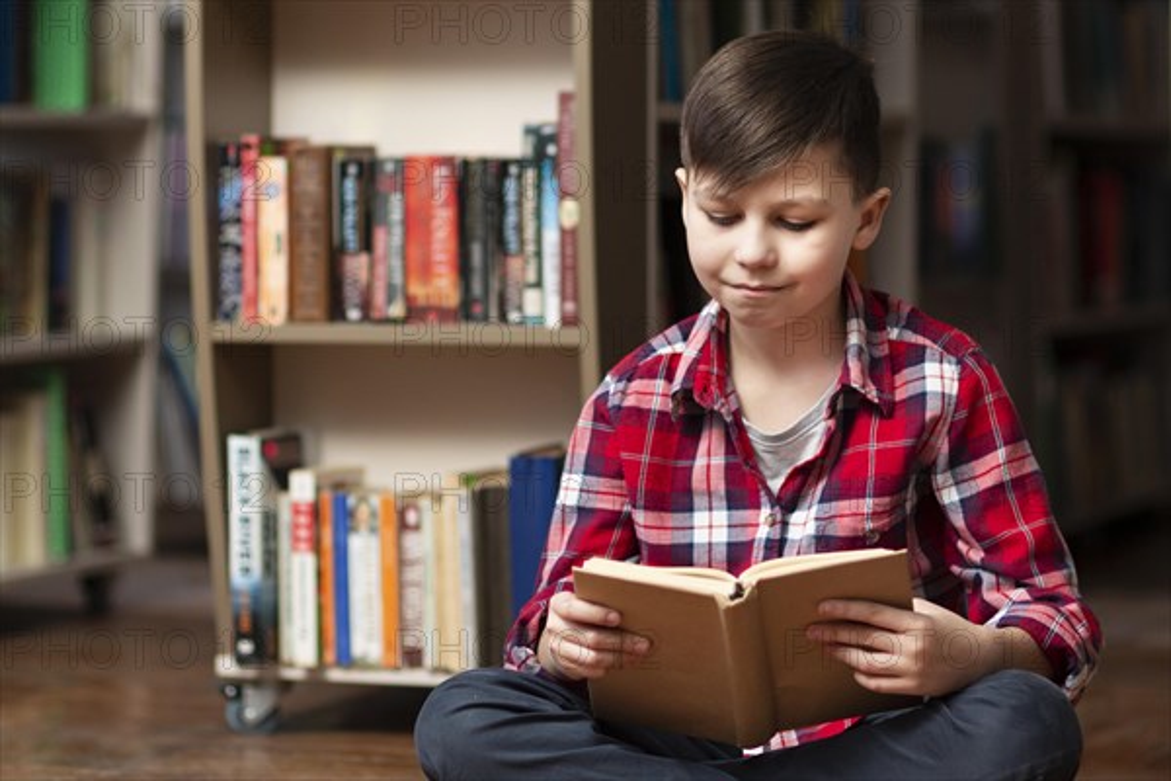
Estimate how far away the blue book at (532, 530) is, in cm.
334.9
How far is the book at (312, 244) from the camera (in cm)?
341.6
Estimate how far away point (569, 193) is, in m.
3.311
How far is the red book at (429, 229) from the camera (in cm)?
338.3
